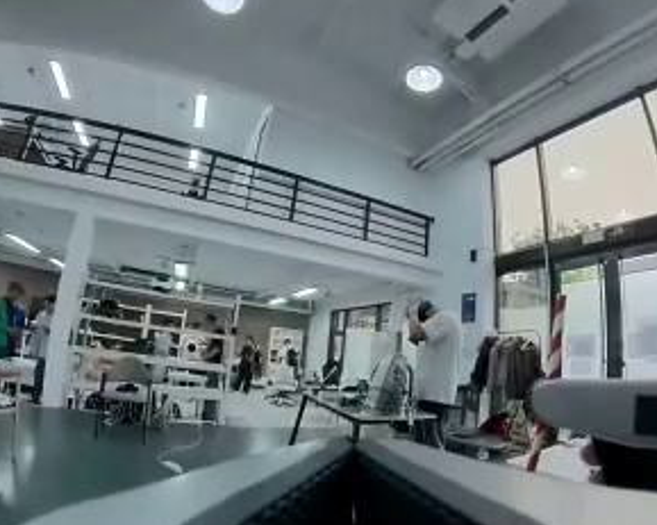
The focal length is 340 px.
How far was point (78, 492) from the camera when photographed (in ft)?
5.646

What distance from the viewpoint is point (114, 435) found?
9.927 ft

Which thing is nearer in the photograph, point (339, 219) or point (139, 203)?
point (139, 203)

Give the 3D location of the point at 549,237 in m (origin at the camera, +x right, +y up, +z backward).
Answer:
(3.001, 0.354, -4.156)

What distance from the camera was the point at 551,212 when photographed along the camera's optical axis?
4197 millimetres

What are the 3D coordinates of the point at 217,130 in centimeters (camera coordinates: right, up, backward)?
(-249.3, 293.6, -724.8)

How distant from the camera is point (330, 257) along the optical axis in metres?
5.077

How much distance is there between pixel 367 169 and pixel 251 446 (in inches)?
191.86

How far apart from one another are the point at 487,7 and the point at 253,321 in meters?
8.161

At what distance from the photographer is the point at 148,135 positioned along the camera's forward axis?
4.436m

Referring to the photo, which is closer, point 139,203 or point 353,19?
point 139,203

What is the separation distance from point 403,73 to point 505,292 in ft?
13.563

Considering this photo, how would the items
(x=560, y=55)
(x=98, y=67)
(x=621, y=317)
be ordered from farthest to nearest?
(x=98, y=67), (x=560, y=55), (x=621, y=317)

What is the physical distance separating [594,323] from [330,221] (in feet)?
12.975

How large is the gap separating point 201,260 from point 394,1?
516.1 cm

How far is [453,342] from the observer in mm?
2395

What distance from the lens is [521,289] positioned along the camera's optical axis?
4427 millimetres

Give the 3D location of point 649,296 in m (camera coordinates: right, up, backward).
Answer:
(3.490, -0.362, -2.869)

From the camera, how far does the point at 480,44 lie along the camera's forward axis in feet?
12.901

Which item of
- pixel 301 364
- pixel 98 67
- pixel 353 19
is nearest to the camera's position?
pixel 353 19

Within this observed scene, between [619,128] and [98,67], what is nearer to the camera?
[619,128]

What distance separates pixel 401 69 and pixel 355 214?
107.80 inches

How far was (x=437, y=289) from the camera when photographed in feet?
18.594
